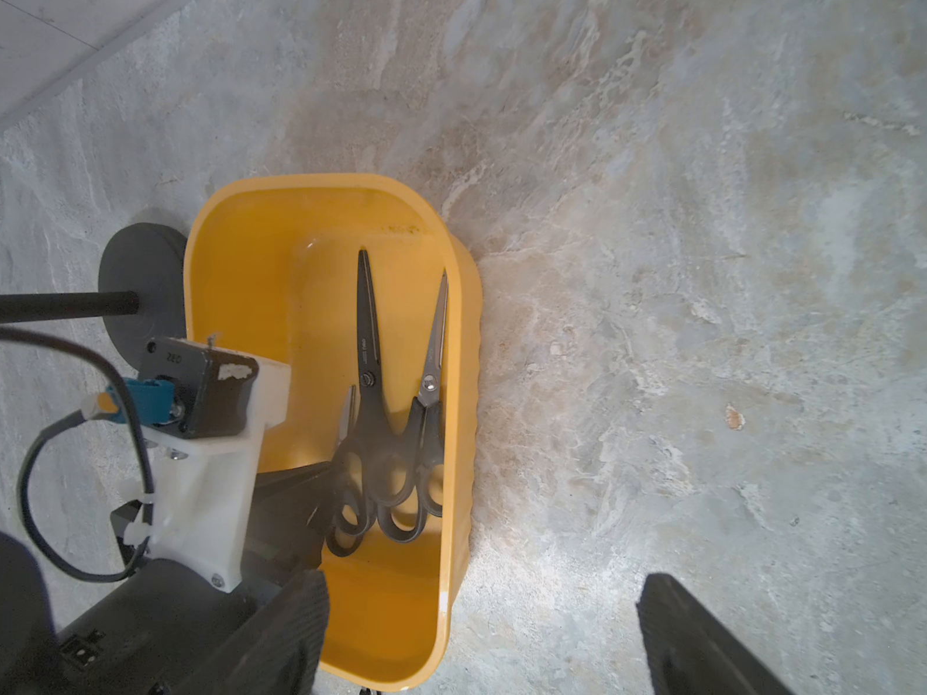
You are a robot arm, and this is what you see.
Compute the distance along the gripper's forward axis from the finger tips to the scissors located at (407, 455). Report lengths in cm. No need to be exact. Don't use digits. fifteen centimetres
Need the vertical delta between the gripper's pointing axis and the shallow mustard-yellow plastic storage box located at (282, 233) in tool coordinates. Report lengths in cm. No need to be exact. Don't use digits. up five centimetres
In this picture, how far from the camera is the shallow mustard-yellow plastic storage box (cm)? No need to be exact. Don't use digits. twenty-five centimetres
